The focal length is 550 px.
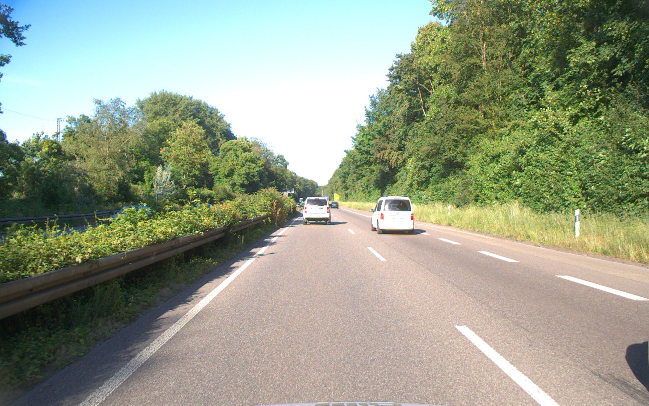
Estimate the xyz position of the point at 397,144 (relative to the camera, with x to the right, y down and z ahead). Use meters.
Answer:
(9.74, -7.59, 78.62)

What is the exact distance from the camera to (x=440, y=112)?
4933 cm

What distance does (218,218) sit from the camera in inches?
635

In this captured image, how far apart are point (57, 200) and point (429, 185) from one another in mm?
34018

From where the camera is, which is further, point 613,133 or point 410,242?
point 613,133

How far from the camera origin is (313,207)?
113 ft

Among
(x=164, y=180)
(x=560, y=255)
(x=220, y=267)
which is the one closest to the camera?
(x=220, y=267)

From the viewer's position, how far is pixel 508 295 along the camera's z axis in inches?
362

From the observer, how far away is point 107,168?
5993 centimetres

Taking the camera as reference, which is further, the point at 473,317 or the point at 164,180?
the point at 164,180

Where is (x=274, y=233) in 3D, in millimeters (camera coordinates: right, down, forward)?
(-2551, 1485, 25042)

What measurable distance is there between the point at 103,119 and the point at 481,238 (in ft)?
161

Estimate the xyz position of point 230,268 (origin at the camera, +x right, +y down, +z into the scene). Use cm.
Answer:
(-229, 150, 1251)

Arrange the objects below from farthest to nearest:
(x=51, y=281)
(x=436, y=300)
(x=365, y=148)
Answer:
(x=365, y=148) → (x=436, y=300) → (x=51, y=281)

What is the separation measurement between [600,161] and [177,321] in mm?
19591

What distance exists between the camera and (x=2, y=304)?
490 centimetres

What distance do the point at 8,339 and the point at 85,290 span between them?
139cm

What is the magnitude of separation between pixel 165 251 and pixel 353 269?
14.3 feet

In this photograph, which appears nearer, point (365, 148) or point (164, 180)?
point (164, 180)

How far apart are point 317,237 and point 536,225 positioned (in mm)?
9112

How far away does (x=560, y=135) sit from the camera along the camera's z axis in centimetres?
2564

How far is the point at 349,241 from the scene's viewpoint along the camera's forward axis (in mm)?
20500

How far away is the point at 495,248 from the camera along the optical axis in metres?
18.8
